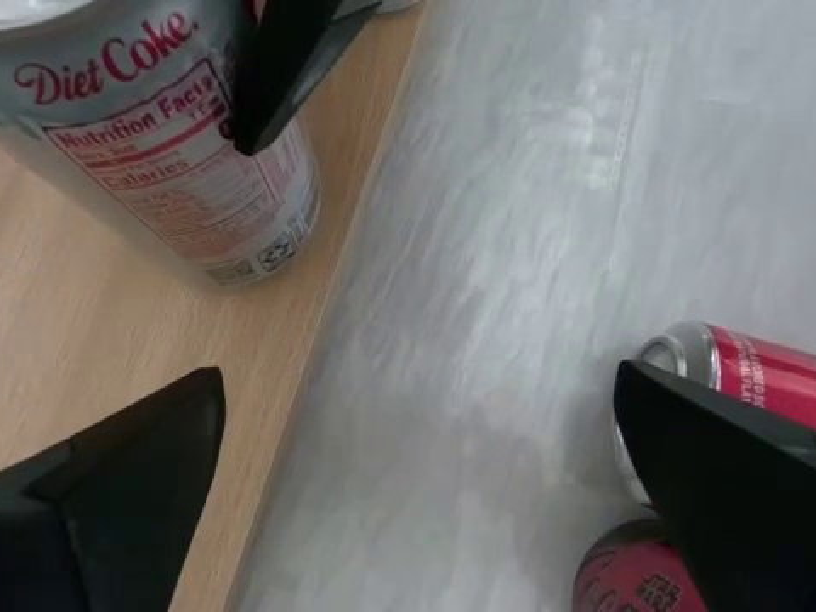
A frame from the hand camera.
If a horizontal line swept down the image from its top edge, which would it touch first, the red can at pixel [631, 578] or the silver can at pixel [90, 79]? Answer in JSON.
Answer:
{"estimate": "the silver can"}
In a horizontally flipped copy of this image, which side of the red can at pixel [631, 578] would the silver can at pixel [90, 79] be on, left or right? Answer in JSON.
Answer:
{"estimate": "right"}
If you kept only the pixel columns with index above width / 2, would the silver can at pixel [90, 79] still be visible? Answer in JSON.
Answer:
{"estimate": "no"}
